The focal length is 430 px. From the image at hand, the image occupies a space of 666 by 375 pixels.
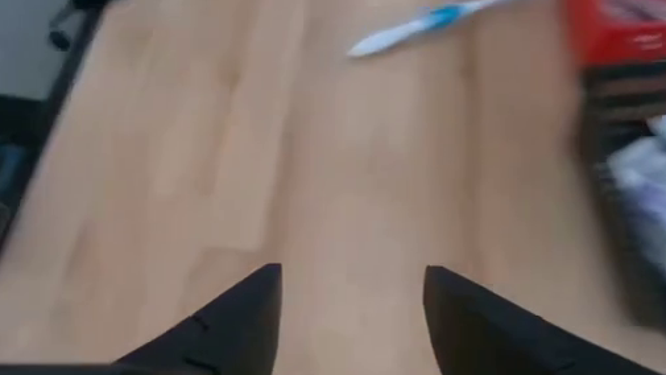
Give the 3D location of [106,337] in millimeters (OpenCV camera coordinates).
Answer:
(-145, 96, 265)

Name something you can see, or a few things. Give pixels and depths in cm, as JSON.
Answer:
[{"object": "white-and-blue toothbrush", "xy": [443, 20], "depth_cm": 33.5}]

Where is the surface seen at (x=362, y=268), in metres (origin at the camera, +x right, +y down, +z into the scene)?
(0.018, 0.051, 0.269)

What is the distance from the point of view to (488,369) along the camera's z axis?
0.239 feet

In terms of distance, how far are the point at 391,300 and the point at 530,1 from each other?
261 mm

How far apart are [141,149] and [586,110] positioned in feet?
0.99

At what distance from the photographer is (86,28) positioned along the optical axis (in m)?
0.39

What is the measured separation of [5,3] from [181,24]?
0.20m

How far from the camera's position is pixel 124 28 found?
38.8 centimetres

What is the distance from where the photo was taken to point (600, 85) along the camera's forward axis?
0.26 metres

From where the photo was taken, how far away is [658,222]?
239 mm

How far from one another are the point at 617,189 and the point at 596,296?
0.217ft

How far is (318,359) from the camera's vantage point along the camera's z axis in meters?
0.25

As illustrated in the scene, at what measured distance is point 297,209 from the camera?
290 millimetres

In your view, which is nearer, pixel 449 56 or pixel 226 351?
pixel 226 351

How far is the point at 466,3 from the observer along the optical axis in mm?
339

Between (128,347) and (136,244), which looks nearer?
(128,347)
